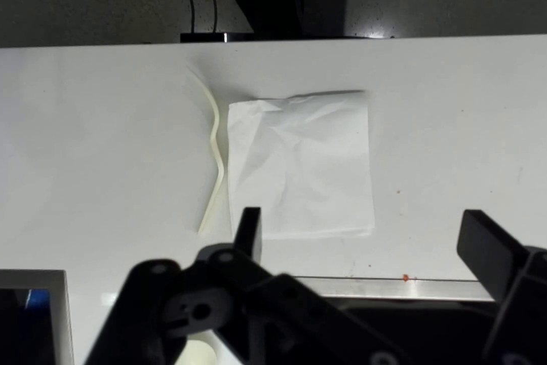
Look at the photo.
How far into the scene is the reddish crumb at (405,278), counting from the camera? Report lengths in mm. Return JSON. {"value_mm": 324}
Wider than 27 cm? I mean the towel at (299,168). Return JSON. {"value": false}
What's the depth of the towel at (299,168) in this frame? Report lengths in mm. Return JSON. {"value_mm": 319}
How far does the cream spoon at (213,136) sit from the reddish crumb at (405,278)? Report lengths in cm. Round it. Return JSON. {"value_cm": 20}
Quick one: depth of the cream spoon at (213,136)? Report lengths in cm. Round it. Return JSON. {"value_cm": 31}
